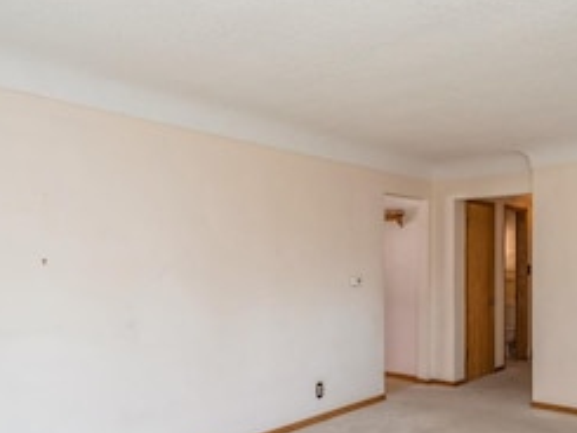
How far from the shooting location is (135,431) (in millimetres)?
3969

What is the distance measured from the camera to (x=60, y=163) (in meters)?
3.67

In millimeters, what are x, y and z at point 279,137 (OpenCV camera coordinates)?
(-38, -629, 4870)

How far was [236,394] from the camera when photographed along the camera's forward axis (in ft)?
15.0

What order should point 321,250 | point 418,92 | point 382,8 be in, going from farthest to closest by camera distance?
point 321,250, point 418,92, point 382,8

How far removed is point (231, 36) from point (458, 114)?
1.97 metres

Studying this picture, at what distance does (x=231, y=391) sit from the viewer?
4.54 m

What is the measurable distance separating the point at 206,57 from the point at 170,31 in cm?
37

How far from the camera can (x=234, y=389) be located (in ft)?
15.0

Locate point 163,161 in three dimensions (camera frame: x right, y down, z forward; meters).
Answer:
(-0.78, -0.37, 4.17)

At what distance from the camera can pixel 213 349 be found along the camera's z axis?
4434mm

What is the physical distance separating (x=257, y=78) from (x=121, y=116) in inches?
35.9

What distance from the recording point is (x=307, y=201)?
5.19 metres

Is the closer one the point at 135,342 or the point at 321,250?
the point at 135,342

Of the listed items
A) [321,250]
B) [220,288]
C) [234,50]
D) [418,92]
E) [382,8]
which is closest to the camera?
[382,8]

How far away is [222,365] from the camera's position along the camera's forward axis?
4.50 metres

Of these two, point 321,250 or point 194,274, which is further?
point 321,250

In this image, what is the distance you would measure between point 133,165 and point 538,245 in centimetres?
362

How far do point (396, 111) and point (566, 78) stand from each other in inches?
48.8

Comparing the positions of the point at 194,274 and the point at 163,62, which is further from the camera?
the point at 194,274

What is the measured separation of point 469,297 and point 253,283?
2.97 meters

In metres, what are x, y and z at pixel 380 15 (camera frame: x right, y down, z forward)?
(0.42, -0.89, 2.63)

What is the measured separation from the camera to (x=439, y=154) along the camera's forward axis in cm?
587
